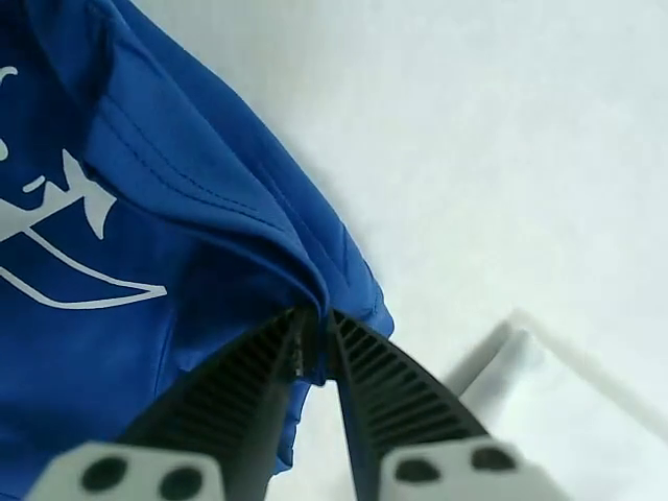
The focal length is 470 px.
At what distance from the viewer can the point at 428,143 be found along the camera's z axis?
199 mm

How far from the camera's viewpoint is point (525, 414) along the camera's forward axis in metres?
0.213

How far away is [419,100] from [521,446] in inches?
6.33

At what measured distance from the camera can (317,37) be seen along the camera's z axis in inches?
7.21

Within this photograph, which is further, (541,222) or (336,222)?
(541,222)

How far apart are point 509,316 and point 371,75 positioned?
127 mm

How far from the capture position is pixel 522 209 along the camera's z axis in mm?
212

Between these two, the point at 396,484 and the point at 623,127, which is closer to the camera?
the point at 396,484

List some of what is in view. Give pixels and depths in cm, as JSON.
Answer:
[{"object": "blue shirt", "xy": [115, 262], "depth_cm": 18.4}]

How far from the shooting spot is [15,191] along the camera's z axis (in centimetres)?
17.7

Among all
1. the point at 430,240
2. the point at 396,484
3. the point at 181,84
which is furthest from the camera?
the point at 430,240

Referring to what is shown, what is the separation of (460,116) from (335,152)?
0.055 meters

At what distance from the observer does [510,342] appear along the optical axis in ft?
0.724

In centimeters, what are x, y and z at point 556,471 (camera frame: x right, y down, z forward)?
(10.1, 10.5, 22.4)

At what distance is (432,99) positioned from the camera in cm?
19.5

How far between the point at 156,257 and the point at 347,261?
0.075 meters

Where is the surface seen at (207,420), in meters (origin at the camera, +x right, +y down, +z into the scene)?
(-0.026, 0.032, 0.089)

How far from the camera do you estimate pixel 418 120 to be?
7.72 inches
